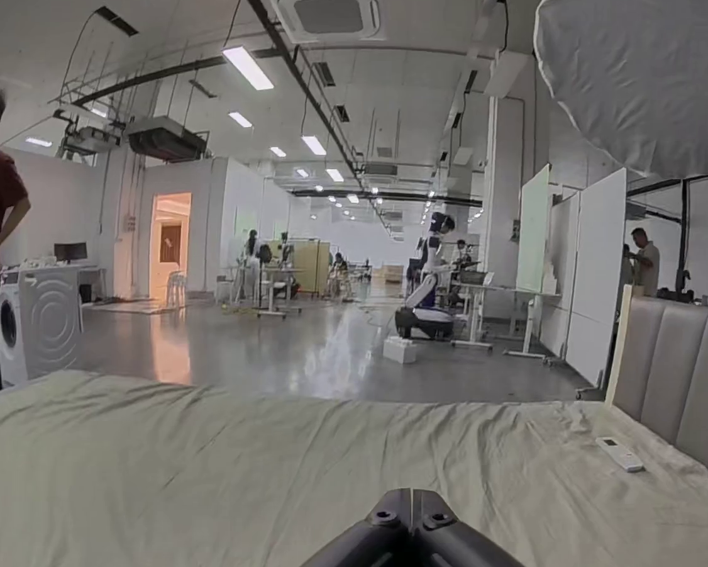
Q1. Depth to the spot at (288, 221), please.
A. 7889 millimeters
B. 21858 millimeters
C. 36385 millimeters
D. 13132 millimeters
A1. A.

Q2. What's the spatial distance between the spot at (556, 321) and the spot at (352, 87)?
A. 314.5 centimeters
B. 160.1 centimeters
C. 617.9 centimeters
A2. C.

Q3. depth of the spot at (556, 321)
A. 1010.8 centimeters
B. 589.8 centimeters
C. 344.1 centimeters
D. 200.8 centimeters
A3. C.

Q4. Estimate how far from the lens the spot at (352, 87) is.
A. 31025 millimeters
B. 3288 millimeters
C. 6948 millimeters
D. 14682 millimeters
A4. C.

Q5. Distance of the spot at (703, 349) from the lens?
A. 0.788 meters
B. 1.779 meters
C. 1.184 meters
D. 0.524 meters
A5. D.

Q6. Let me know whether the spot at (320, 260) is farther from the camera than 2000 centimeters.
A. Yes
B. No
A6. B.

